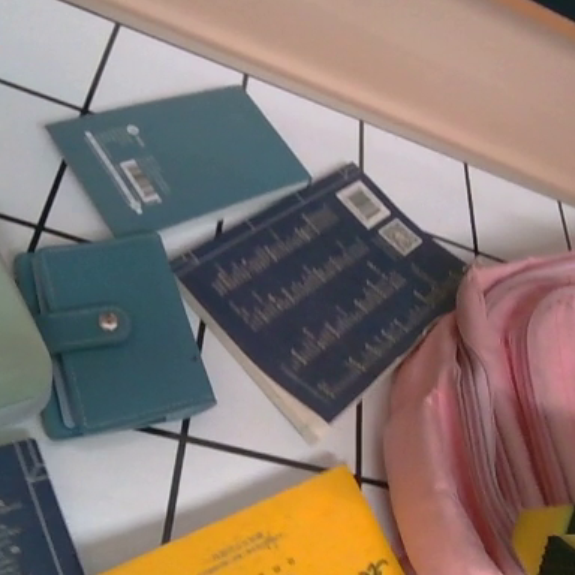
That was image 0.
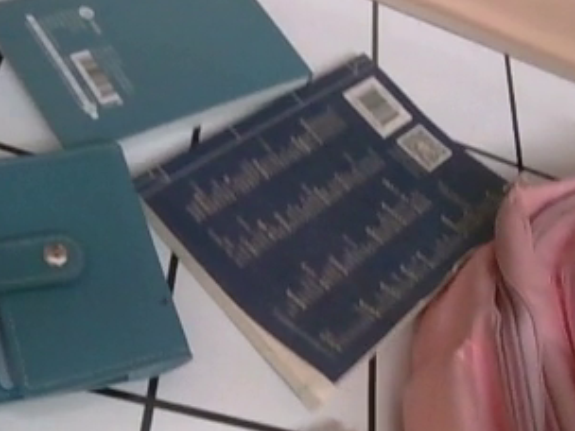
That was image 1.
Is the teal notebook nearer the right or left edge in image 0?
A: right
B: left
B

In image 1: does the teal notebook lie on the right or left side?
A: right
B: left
B

